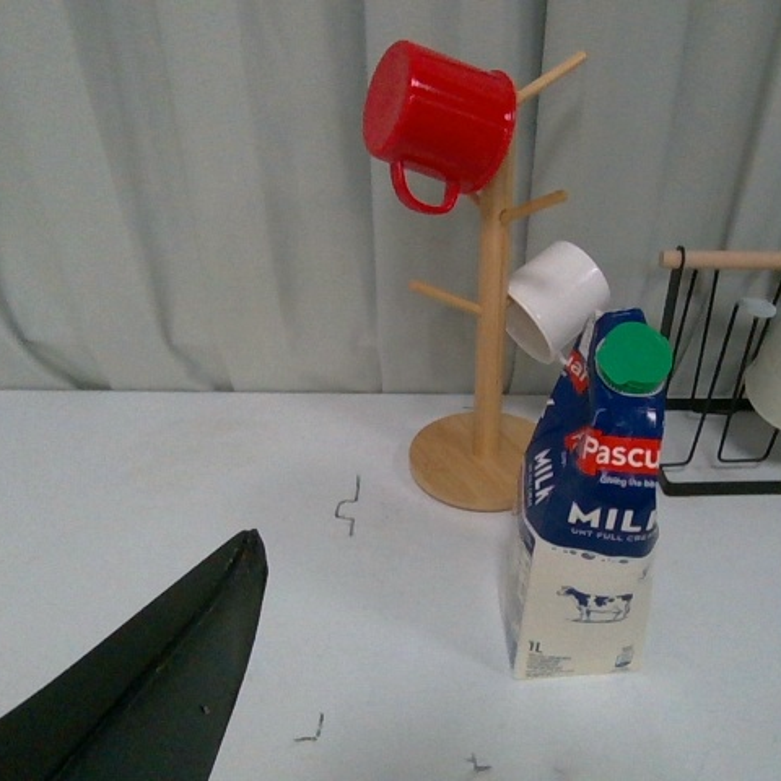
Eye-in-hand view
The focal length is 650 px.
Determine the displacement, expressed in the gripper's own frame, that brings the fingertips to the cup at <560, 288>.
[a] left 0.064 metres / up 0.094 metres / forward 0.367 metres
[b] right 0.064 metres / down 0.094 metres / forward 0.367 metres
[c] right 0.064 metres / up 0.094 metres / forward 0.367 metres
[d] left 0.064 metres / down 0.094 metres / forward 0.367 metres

b

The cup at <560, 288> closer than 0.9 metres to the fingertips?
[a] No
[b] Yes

b

